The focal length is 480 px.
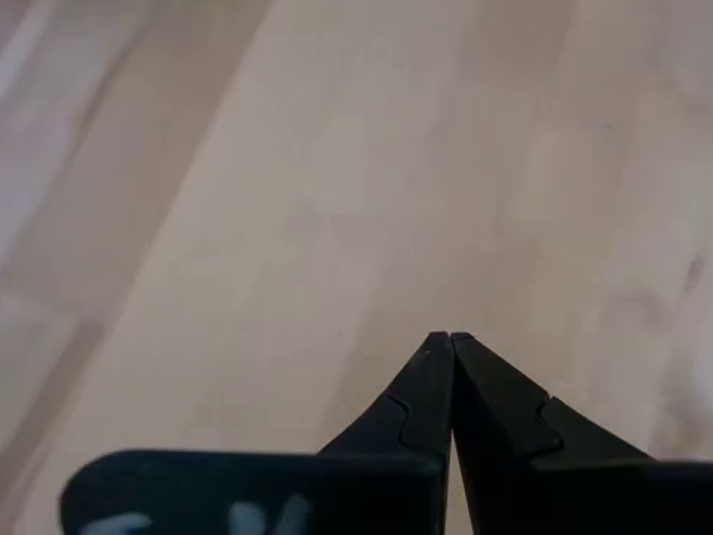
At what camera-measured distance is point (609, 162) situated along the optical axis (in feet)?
0.749

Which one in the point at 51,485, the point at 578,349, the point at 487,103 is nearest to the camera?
the point at 51,485

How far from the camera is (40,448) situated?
190 millimetres

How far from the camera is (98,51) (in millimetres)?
222

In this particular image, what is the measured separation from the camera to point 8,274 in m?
0.202

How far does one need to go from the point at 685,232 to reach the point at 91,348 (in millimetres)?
272

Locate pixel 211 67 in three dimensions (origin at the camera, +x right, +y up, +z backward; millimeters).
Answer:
(-65, 91, -224)

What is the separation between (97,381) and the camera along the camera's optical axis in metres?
0.196

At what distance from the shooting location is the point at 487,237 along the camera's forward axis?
0.217m

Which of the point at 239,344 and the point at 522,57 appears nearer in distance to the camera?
the point at 239,344

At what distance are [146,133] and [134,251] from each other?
0.174 ft

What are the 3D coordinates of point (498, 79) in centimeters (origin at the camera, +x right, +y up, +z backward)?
(7.0, 9.3, -23.3)

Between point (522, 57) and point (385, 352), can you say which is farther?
point (522, 57)

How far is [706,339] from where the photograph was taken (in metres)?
0.214

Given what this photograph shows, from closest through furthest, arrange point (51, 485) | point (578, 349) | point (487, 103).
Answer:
point (51, 485) < point (578, 349) < point (487, 103)

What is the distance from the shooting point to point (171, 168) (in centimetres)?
21.4

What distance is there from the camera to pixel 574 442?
5.8 centimetres

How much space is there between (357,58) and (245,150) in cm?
7.0

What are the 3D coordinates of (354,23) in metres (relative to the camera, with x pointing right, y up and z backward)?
(-0.001, 0.118, -0.233)

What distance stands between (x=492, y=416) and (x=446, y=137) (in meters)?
0.178

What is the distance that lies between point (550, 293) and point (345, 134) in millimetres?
119

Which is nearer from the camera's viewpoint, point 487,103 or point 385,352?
point 385,352

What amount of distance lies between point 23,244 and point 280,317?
10.8cm
